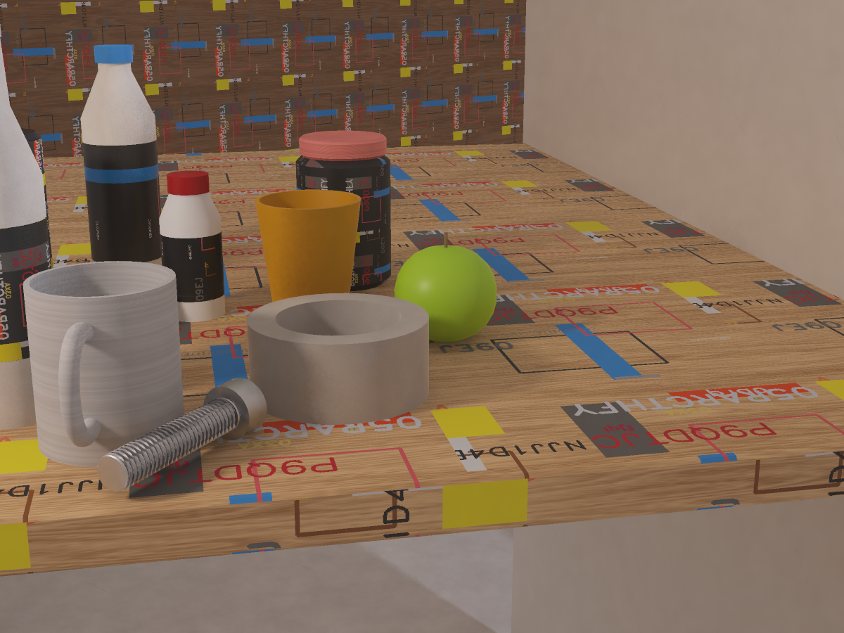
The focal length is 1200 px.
Operator: Depth estimate for the bolt located at column 186, row 434, please.
Options: 61.5 centimetres | 127.8 centimetres
Robot: 61.5 centimetres
Operator: Can you tell how far the mug located at column 109, row 354 is from the camera?
Options: 60.9 centimetres | 31.2 centimetres | 231.8 centimetres | 118.8 centimetres
Robot: 60.9 centimetres
Operator: camera to the cup located at column 308, row 240 distance pls
Options: 14.5 centimetres | 83.9 centimetres | 26.0 centimetres | 46.7 centimetres
Robot: 83.9 centimetres
